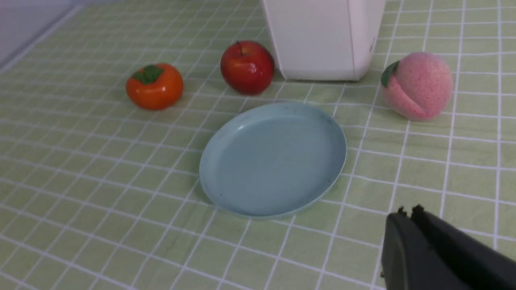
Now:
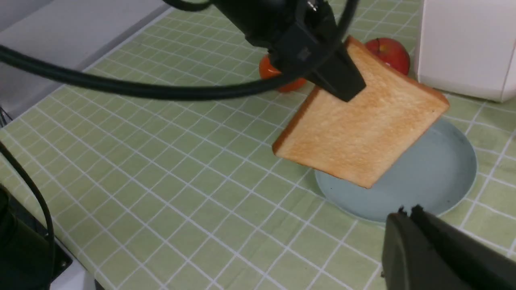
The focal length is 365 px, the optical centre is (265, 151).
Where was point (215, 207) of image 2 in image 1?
[100, 245]
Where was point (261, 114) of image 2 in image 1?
[140, 136]
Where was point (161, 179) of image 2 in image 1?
[34, 230]
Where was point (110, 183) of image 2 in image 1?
out of view
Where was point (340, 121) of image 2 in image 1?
moved
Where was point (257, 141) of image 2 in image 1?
[138, 165]
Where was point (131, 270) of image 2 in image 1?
out of view
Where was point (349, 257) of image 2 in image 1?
[247, 259]
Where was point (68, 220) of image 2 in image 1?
out of view
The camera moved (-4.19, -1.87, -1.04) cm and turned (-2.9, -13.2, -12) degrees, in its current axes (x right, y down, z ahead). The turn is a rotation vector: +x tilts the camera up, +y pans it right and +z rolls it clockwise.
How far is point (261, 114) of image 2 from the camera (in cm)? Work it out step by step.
Same point in image 1: (140, 136)
Lens distortion: small
With the camera's turn undone = (140, 136) rotated by (2.9, 13.2, 12) degrees = (235, 103)
Shift in x = 235 - 261 = -26 px
Pixels from centre = 235 - 265 = -30 px
Depth = (focal length * move right - pixels from centre * move ahead) / shift = (365 * (-4.19) - (-30) * (-1.04)) / (-26) = (-1529.35 - 31.2) / (-26) = -1560.55 / (-26) = 60.0 cm
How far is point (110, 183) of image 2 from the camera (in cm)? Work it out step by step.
Same point in image 1: out of view, so can't triangulate
Depth by eye ≈ 59.8 cm
